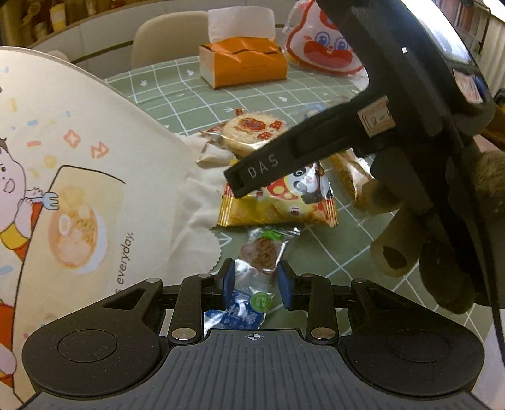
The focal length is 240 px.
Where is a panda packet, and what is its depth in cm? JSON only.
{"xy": [293, 202], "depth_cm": 20.0}
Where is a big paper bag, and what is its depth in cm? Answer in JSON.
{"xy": [79, 189], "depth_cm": 11.2}
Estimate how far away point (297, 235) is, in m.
0.21
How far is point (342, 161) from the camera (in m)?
0.24
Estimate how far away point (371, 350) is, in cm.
4.9
